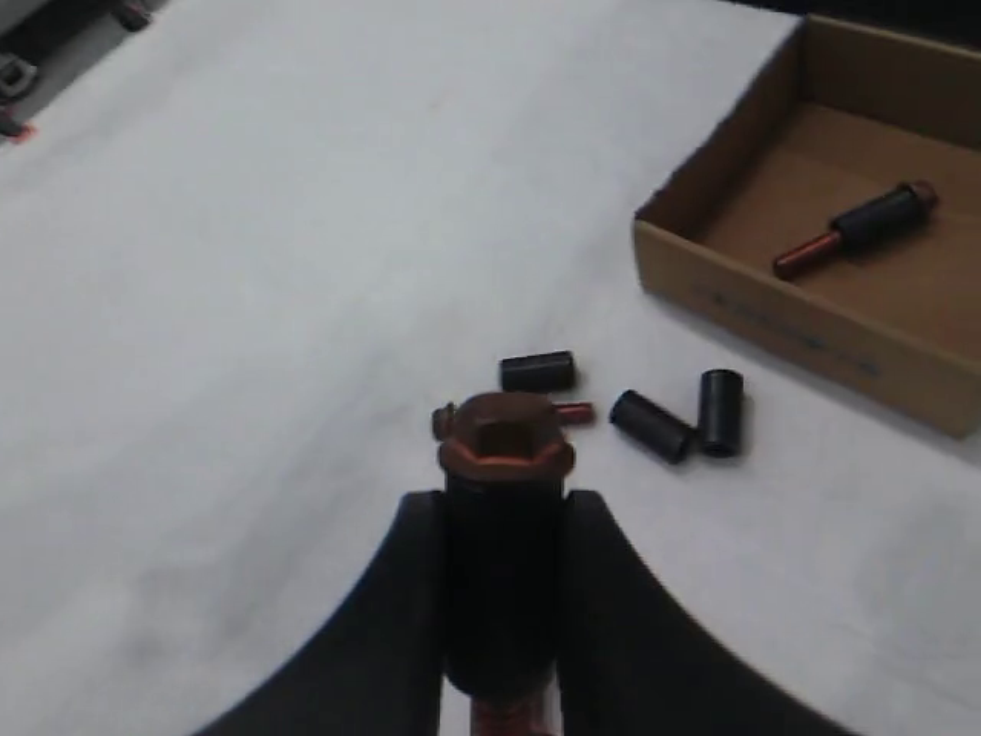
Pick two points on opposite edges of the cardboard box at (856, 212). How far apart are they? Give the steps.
Actual size ≈ 15.0 cm
Edge pixels: (789, 358), (935, 43)
Size in the image = √((935 - 789)² + (358 - 43)²) = 347 px
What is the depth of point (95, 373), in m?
0.410
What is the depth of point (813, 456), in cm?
29.0
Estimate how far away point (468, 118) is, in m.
0.447
